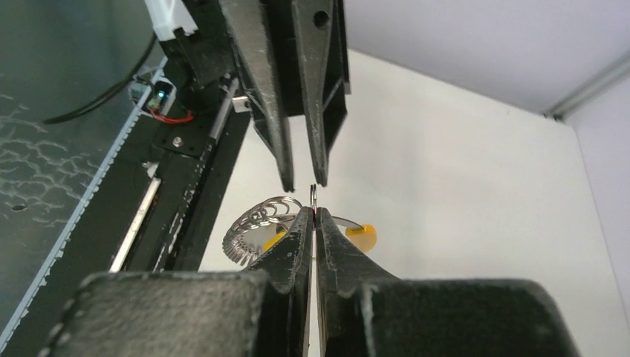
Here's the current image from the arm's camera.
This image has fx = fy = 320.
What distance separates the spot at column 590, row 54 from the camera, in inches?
25.7 inches.
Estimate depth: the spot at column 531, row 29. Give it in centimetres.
62.9 centimetres.
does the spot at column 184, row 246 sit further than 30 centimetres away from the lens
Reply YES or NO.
YES.
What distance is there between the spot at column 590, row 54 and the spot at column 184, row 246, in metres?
0.848 metres.
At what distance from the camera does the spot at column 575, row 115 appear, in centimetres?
73.8 centimetres.
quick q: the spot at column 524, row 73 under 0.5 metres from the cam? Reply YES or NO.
NO.
